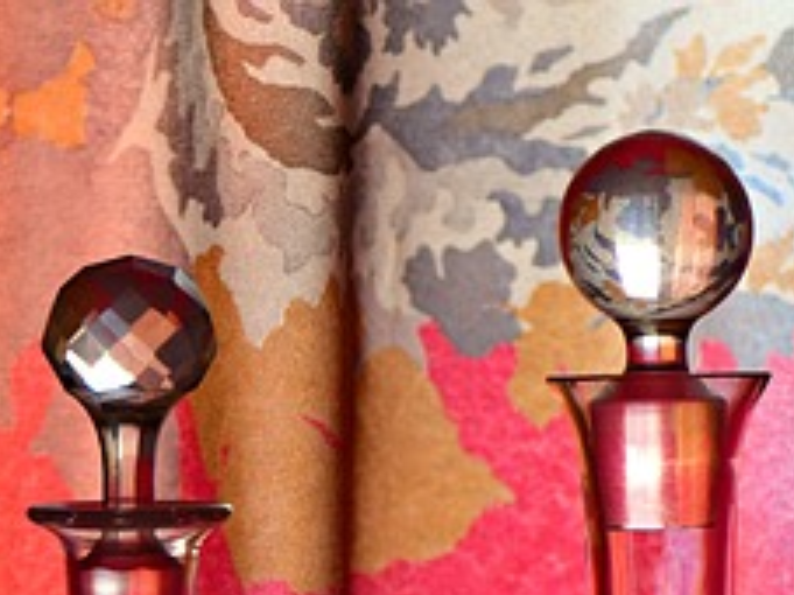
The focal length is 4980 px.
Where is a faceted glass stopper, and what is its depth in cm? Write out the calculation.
Position in the image: (127, 358)
Edge pixels: (127, 505), (131, 257)
Apparent span = √((131 - 127)² + (505 - 257)²) = 248 px
Real span ≈ 5.8 cm
Distance from the camera = focal length × real span / apparent span = 4980 × 5.8 / 248 = 116.5 cm
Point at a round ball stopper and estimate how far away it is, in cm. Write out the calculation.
Position in the image: (655, 232)
Edge pixels: (652, 131), (659, 330)
Apparent span = √((659 - 652)² + (330 - 131)²) = 199 px
Real span ≈ 4.7 cm
Distance from the camera = focal length × real span / apparent span = 4980 × 4.7 / 199 = 117.6 cm
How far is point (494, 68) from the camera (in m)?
1.312
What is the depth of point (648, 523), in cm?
116.8
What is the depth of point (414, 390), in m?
1.319
